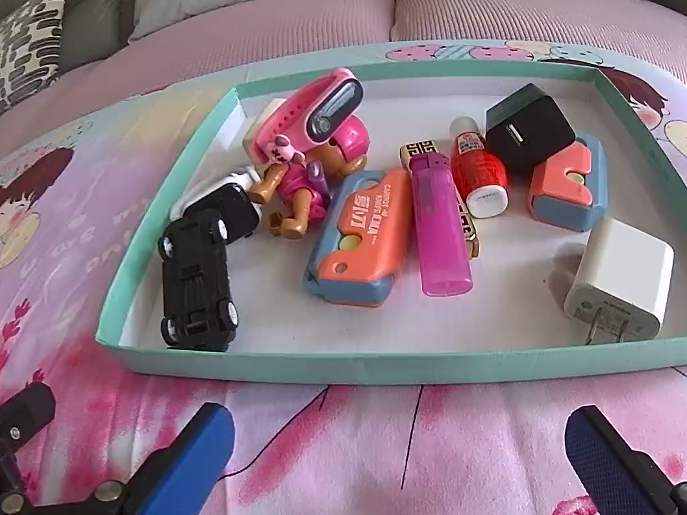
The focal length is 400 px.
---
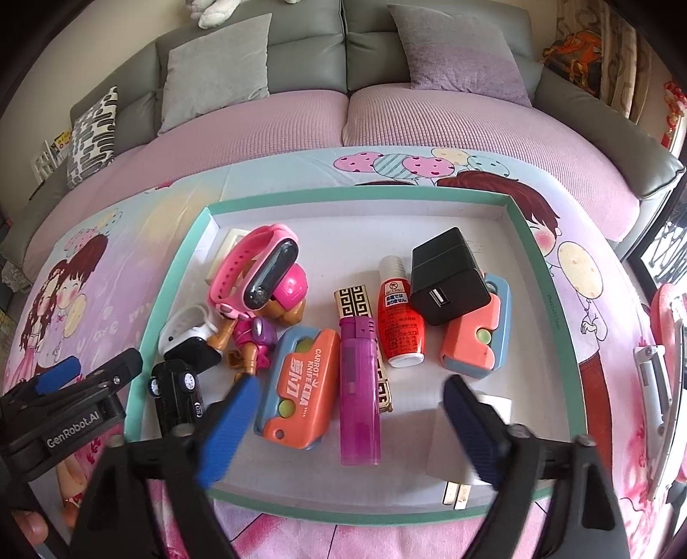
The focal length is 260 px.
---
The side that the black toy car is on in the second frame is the left.
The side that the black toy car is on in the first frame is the left.
